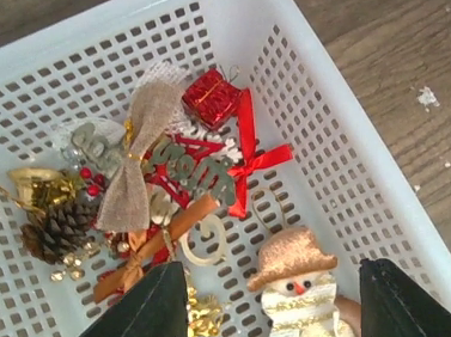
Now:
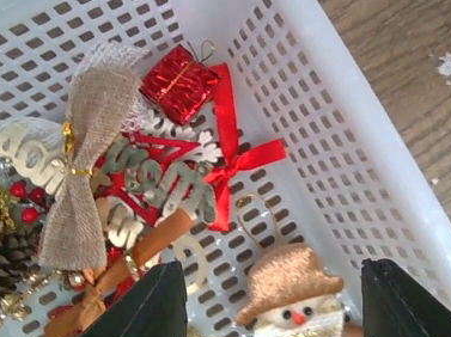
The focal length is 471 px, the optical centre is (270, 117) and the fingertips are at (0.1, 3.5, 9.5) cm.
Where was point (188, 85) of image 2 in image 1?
[219, 96]
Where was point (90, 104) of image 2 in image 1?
[146, 106]
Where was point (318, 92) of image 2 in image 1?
[321, 108]
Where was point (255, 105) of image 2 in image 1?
[269, 118]
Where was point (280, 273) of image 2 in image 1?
[284, 249]
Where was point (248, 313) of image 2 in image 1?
[257, 281]
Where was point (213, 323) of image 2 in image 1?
[229, 294]
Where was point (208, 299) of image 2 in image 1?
[226, 274]
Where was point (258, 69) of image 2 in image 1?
[272, 87]
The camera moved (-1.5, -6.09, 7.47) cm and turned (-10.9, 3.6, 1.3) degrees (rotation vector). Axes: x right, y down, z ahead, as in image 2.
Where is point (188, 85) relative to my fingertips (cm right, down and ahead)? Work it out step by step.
Same point in image 1: (219, 96)
Lens distortion: small
Corrected for the turn = (219, 96) rotated by (10.9, -3.6, -1.3) degrees = (185, 5)
Parallax in y = 5 - 85 = -80 px
Pixels from centre = 5 - 117 = -112 px
Depth = (focal length * move down - pixels from centre * move ahead) / parallax = (471 * (-6.09) - (-112) * 7.47) / (-80) = (-2868.39 - (-836.64)) / (-80) = -2031.75 / (-80) = 25.4 cm
Right of the camera = (x - centre x) * depth / focal length = (188 - 270) * 25.4 / 471 = -4.4 cm
Down from the camera = (y - centre y) * depth / focal length = (85 - 117) * 25.4 / 471 = -1.7 cm
From the fingertips = (right, down, depth) - fingertips = (-4.4, -1.7, 25.4) - (0.1, 3.5, 9.5) = (-4.5, -5.2, 15.9) cm
Is that point where the fingertips would close? no
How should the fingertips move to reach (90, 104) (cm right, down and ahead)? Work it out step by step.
Same point in image 1: (146, 106)
Lens distortion: small
Corrected for the turn = (146, 106) rotated by (10.9, -3.6, -1.3) degrees = (109, 17)
Parallax in y = 17 - 104 = -87 px
Pixels from centre = 17 - 117 = -100 px
Depth = (focal length * move down - pixels from centre * move ahead) / parallax = (471 * (-6.09) - (-100) * 7.47) / (-87) = (-2868.39 - (-747)) / (-87) = -2121.39 / (-87) = 24.4 cm
Right of the camera = (x - centre x) * depth / focal length = (90 - 270) * 24.4 / 471 = -9.3 cm
Down from the camera = (y - centre y) * depth / focal length = (104 - 117) * 24.4 / 471 = -0.7 cm
From the fingertips = (right, down, depth) - fingertips = (-9.3, -0.7, 24.4) - (0.1, 3.5, 9.5) = (-9.4, -4.2, 14.9) cm
Is that point where the fingertips would close? no
